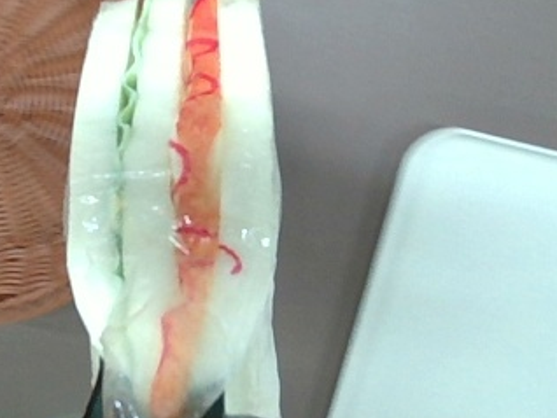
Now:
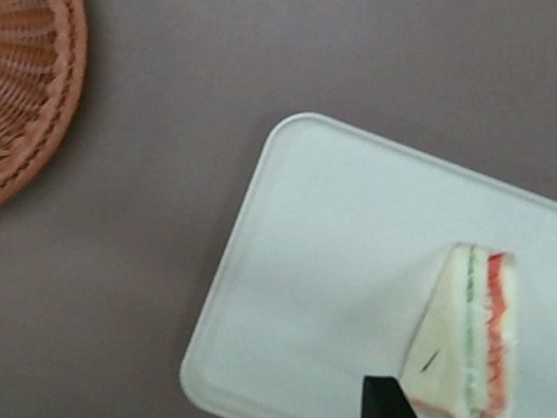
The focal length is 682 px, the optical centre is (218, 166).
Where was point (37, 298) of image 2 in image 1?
hidden
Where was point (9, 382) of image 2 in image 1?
out of view
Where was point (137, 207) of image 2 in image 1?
hidden
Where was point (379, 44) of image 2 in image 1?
[528, 33]
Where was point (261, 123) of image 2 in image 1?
[391, 145]
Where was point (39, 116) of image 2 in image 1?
hidden
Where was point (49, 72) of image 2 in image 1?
hidden
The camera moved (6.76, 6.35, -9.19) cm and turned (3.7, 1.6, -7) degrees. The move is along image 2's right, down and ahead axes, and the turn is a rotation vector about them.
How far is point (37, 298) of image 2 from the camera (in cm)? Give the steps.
Match in image 1: hidden, so can't triangulate
Estimated depth ~ 58.3 cm
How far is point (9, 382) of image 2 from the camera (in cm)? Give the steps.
Match in image 1: out of view, so can't triangulate
Estimated depth ~ 59.4 cm
